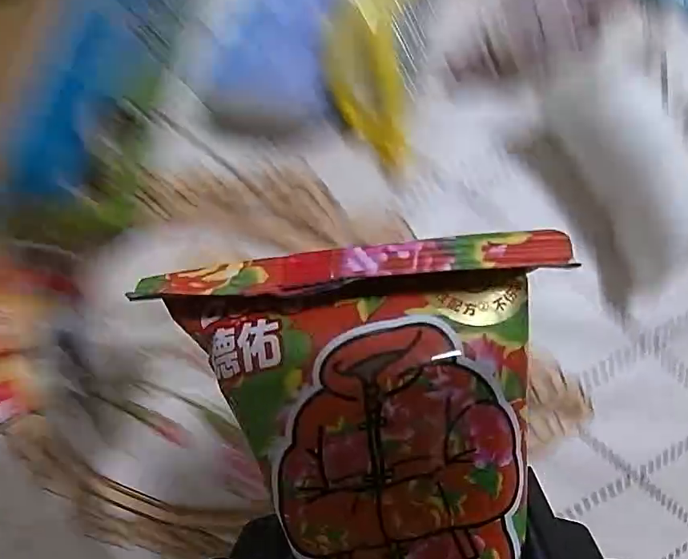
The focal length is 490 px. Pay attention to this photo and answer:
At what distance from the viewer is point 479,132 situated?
0.18 m

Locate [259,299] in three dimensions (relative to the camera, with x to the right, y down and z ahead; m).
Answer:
(-0.014, 0.003, 0.080)

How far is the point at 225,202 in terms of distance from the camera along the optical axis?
19.0 centimetres

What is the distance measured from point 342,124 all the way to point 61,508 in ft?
0.66

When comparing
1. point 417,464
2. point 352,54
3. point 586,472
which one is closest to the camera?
point 417,464

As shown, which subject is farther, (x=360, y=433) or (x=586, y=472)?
(x=586, y=472)

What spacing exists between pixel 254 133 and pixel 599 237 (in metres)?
0.14

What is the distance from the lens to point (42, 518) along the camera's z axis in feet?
0.57

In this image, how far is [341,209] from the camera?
182 mm

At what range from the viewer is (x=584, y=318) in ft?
0.51

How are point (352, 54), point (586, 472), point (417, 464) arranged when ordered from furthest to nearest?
point (352, 54) > point (586, 472) > point (417, 464)

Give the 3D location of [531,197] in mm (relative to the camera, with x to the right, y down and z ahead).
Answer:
(67, -31, 169)

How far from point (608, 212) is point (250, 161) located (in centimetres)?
14.0

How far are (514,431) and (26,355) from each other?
20.5 cm

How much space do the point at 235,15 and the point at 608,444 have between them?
0.25 m

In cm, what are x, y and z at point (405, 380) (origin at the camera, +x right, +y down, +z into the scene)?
(1.0, 1.6, 7.8)

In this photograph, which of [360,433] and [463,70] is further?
[463,70]

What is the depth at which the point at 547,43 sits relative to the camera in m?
0.18

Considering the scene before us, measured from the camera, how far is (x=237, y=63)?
208 mm

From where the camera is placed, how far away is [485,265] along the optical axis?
75 millimetres

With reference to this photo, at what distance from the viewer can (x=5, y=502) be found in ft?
0.58

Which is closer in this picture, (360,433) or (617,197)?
(360,433)

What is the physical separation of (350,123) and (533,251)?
13.2cm
